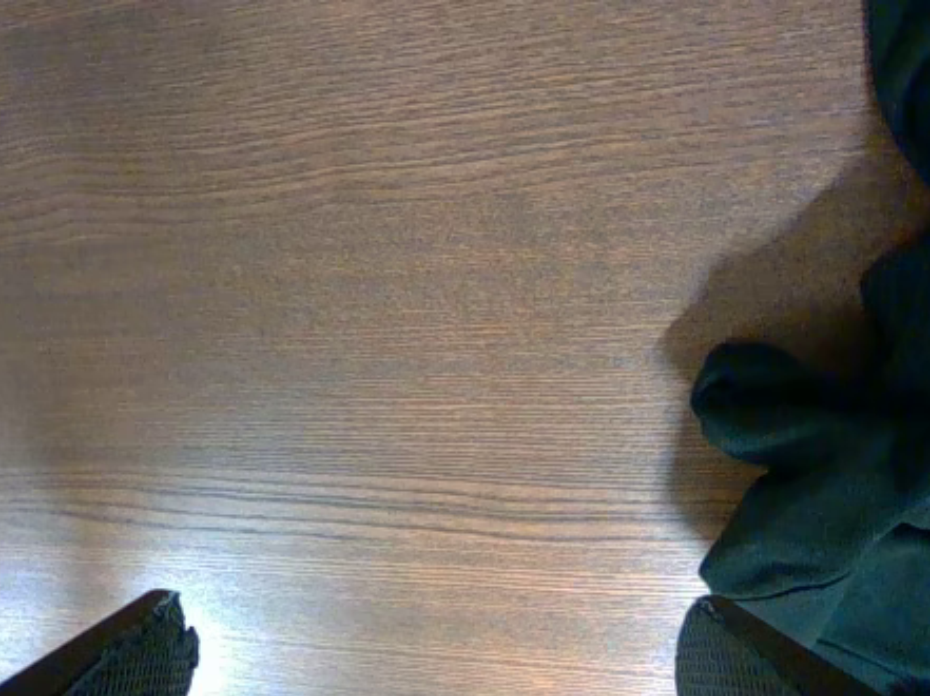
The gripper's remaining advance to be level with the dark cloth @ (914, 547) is 0.15m.
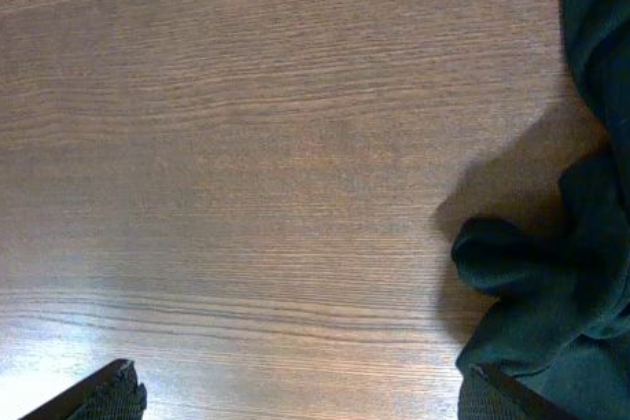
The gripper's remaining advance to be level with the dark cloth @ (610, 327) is 0.12m.
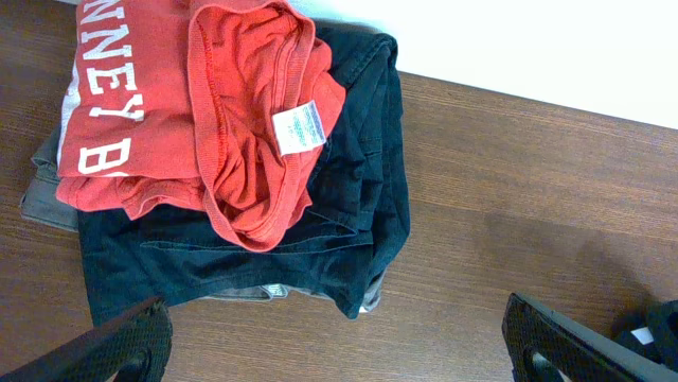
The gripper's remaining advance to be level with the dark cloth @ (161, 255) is 0.16m.
